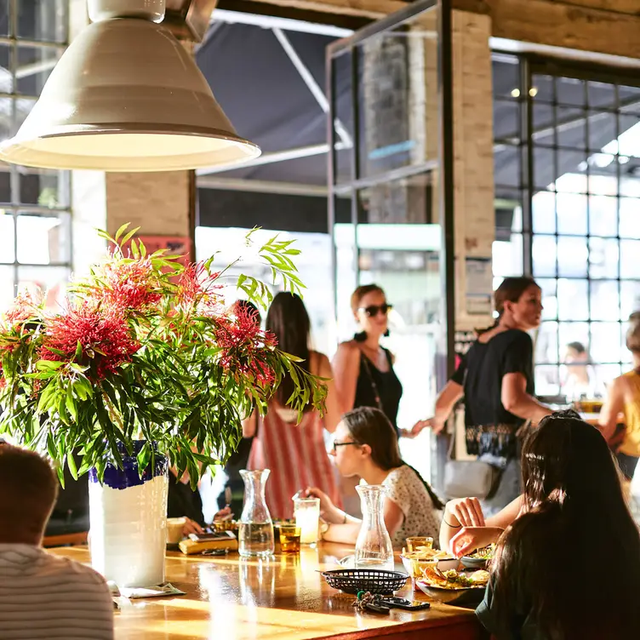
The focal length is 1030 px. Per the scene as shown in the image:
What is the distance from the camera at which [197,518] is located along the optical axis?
3.78 meters

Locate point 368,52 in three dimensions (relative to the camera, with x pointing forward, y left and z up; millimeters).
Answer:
(6156, -288, 1603)

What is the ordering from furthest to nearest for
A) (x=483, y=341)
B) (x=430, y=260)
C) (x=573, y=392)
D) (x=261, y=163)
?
(x=261, y=163)
(x=573, y=392)
(x=430, y=260)
(x=483, y=341)

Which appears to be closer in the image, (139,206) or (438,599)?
(438,599)

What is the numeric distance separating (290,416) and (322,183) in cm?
772

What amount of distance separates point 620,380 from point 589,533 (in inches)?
106

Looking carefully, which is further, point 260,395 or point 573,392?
point 573,392

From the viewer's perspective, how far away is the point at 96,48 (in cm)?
245

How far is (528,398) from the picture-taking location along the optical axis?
4762 mm

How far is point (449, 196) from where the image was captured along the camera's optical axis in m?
5.27

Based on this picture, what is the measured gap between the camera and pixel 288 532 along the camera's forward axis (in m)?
3.01

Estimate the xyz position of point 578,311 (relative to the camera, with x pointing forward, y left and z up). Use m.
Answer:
(7.53, -1.89, 0.07)

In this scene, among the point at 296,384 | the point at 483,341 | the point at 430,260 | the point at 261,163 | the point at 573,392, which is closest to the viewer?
the point at 296,384

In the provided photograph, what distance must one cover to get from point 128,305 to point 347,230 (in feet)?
13.6

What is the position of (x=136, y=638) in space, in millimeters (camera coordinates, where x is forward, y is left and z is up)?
(2059, 367, -638)

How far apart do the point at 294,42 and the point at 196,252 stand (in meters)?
3.87

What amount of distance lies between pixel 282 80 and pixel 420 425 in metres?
5.12

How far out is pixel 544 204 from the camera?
7.61 meters

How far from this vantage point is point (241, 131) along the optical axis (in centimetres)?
974

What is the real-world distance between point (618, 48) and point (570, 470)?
562cm

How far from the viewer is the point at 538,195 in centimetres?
769

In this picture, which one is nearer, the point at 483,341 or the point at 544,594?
the point at 544,594

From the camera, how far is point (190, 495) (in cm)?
378
